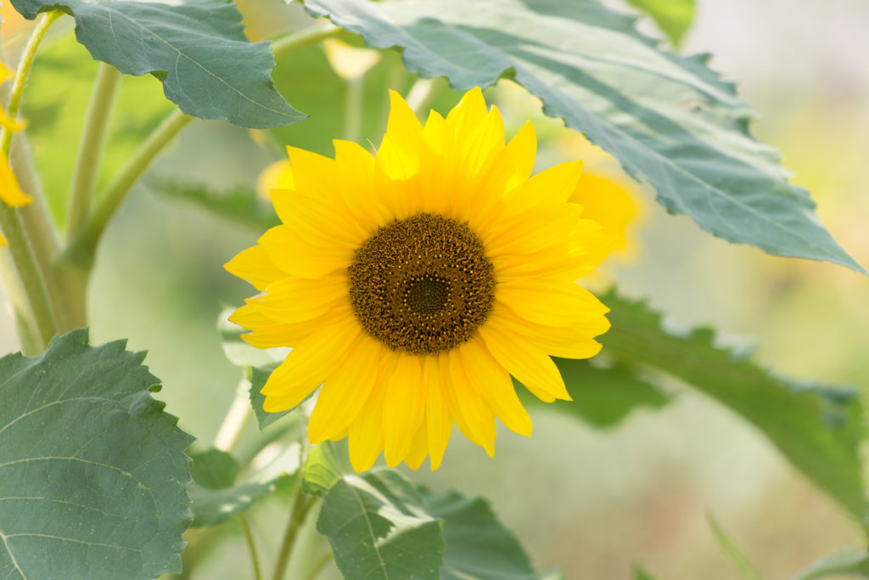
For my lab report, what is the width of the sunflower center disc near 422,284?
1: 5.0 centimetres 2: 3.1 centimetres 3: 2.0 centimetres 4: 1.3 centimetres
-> 1
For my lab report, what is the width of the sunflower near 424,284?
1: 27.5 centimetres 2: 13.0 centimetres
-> 2
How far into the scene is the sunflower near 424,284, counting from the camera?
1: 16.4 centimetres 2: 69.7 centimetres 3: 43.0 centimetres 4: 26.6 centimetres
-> 3
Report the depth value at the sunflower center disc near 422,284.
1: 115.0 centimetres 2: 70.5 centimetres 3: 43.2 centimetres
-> 3
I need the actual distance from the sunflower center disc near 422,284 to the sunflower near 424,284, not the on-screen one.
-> 0.2 centimetres
